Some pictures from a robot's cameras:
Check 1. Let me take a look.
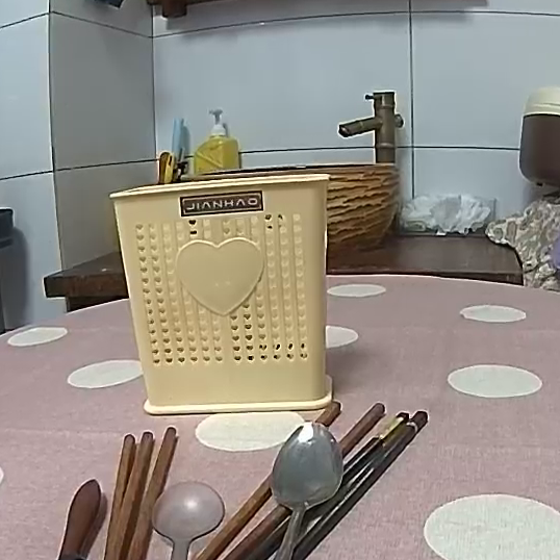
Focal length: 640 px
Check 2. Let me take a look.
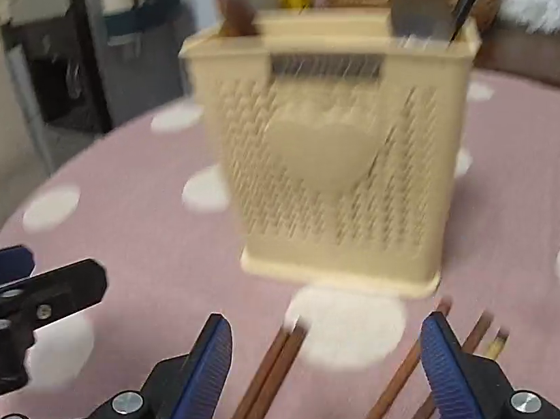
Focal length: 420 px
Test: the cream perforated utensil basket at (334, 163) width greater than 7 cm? yes
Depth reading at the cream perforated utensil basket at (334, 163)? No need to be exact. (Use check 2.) around 21 cm
